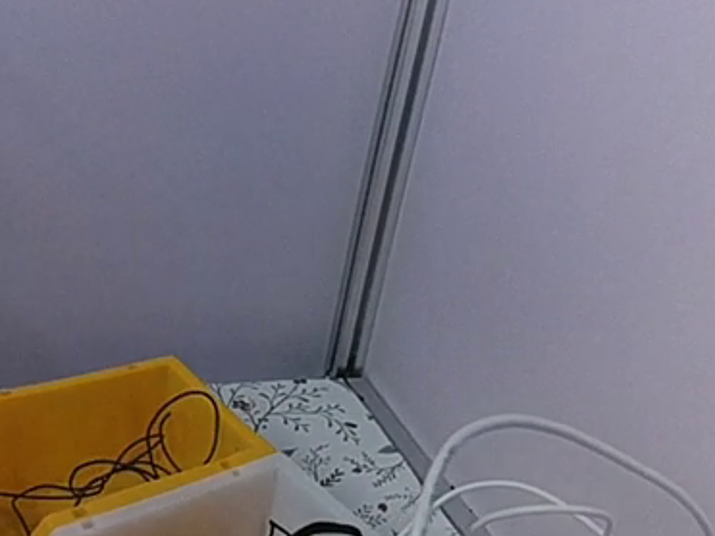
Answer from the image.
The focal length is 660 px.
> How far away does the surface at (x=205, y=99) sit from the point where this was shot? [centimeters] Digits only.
53
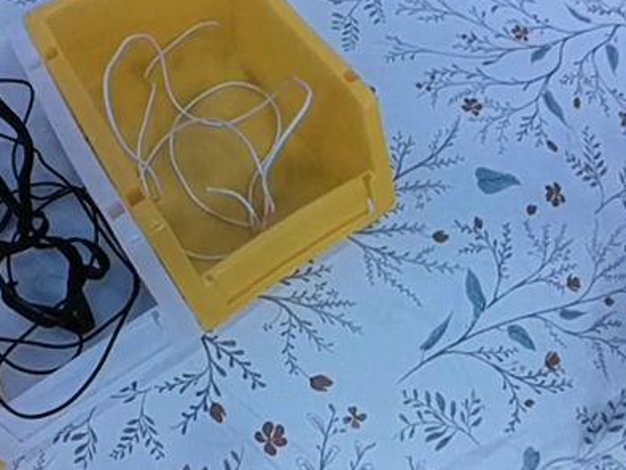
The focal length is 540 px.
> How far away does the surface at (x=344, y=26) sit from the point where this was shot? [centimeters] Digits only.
35
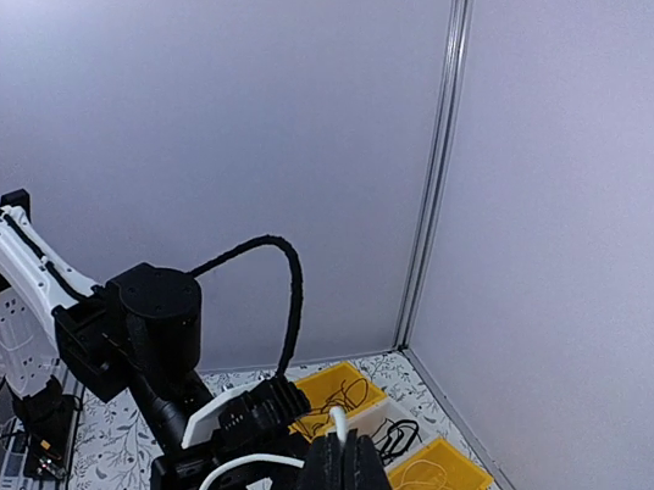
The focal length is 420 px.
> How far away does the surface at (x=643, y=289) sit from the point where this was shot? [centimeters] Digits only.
41
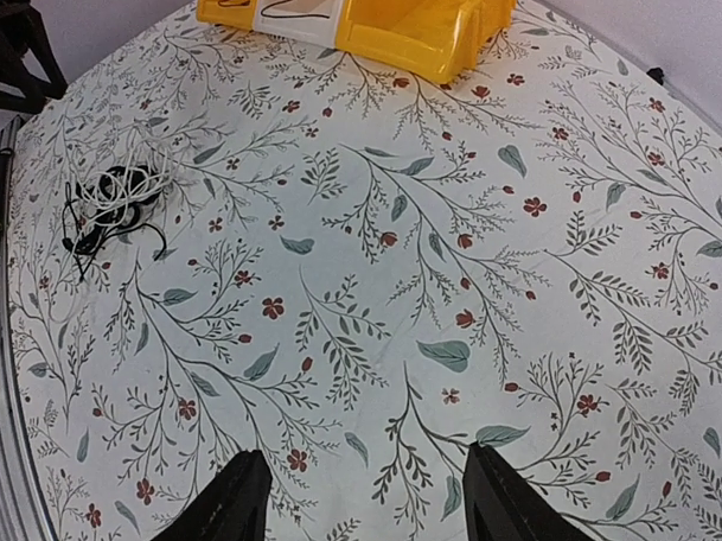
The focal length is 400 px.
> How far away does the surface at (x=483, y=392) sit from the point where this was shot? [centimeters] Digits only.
23
